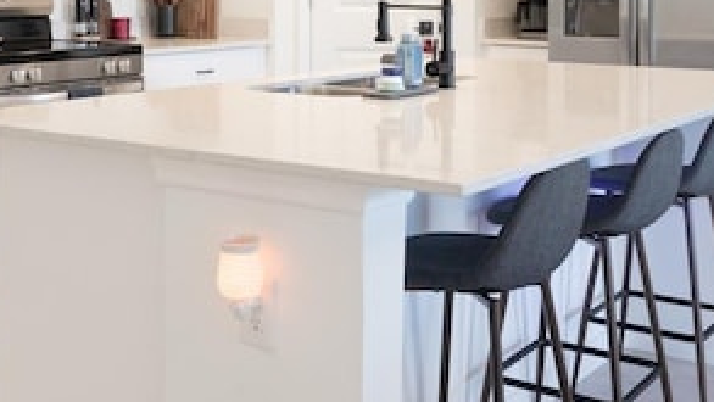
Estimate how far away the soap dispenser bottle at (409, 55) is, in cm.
294.8
